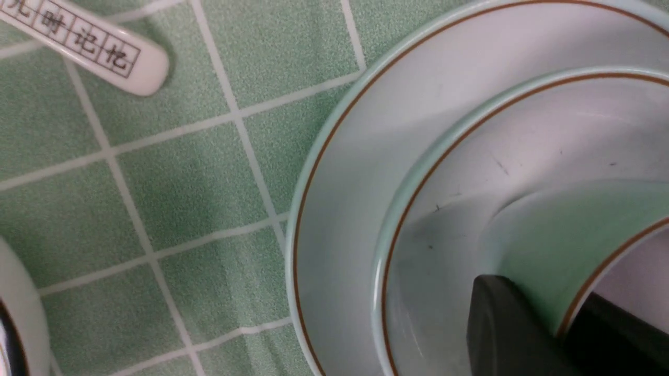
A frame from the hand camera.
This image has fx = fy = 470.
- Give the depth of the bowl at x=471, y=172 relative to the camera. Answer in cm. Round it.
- 17cm
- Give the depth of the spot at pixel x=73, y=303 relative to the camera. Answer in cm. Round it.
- 17cm
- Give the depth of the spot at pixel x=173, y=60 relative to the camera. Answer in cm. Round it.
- 15cm
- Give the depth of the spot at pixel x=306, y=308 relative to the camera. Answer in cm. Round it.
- 17cm
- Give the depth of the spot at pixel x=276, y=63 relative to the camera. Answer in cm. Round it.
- 15cm
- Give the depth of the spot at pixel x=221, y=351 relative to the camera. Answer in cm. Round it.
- 18cm
